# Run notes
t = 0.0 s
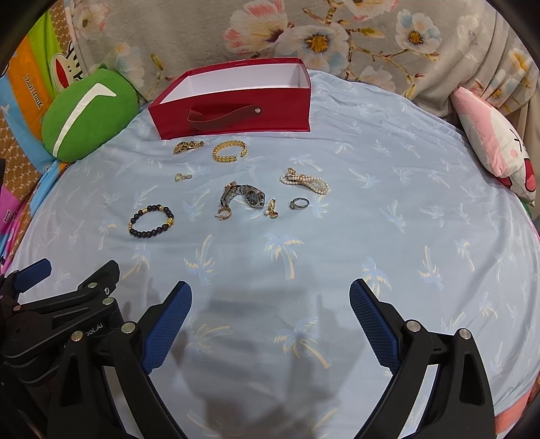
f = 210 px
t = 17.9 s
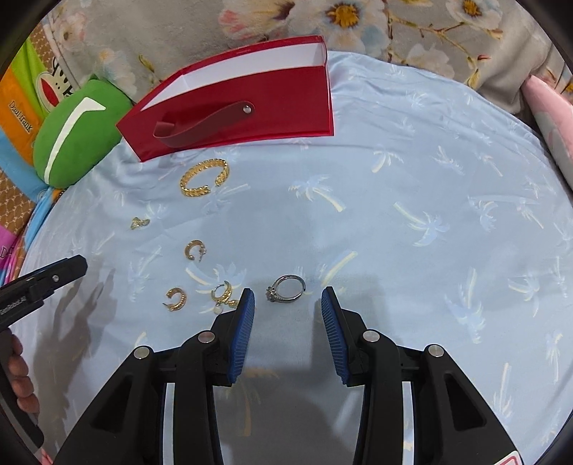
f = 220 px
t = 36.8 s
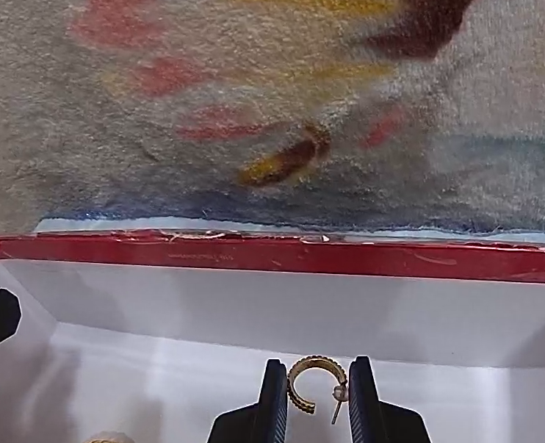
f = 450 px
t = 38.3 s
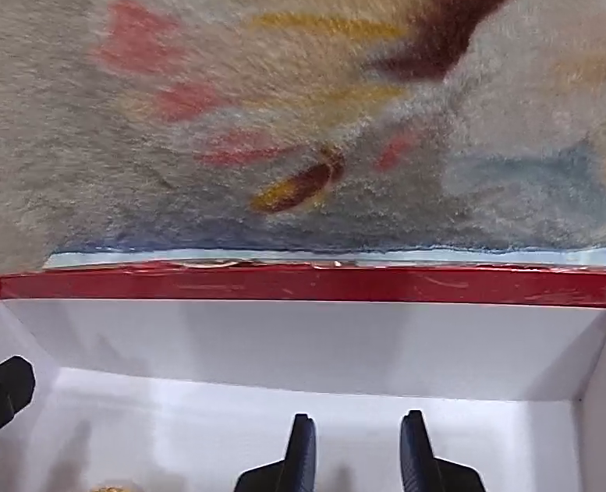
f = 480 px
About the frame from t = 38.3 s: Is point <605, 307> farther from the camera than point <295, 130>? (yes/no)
No.
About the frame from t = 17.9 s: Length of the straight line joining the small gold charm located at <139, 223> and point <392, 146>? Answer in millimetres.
About 305 mm.
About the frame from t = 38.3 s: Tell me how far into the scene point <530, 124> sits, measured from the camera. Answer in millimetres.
About 176 mm.
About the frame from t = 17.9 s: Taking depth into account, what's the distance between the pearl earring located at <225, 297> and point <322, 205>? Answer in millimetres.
About 107 mm.
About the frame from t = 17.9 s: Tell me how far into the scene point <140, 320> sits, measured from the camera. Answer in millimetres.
About 141 mm.
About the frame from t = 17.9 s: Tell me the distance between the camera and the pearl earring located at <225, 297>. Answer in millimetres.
About 146 mm.
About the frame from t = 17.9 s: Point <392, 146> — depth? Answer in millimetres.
About 224 mm.
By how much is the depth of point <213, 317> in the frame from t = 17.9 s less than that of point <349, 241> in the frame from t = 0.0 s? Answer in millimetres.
86 mm.
